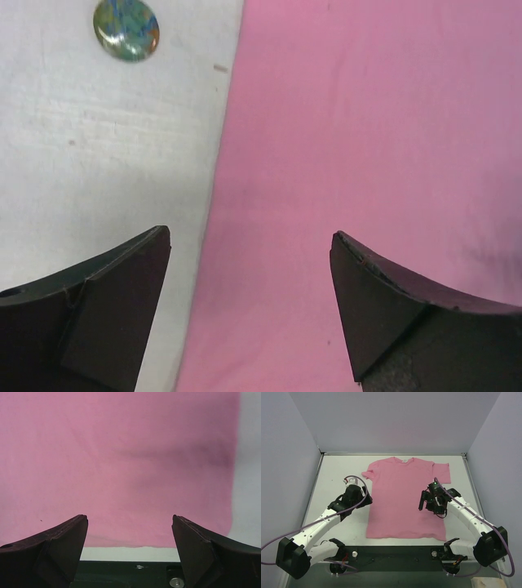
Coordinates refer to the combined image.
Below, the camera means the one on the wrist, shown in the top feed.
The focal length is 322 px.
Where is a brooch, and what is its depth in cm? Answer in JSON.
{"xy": [126, 29], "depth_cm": 22.2}
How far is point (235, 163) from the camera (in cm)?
26.6
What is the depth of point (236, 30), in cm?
25.5
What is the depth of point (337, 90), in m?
0.29
